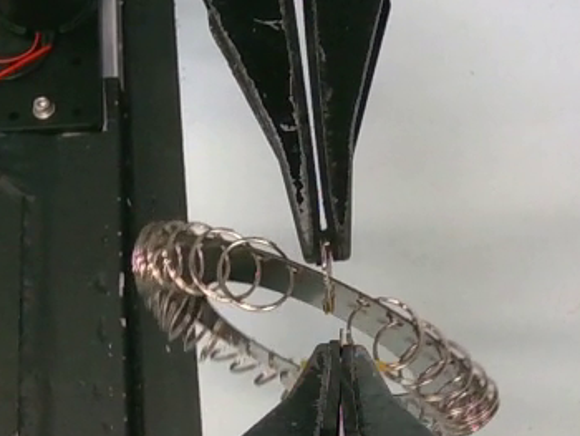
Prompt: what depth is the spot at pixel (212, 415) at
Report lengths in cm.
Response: approximately 38.2cm

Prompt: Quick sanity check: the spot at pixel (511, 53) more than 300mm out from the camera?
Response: yes

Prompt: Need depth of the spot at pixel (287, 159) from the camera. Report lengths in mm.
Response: approximately 158mm

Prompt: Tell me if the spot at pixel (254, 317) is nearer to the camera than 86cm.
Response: yes

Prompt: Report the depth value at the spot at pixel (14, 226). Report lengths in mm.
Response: approximately 423mm

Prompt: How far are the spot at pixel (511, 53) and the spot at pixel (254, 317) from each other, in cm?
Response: approximately 28.3cm

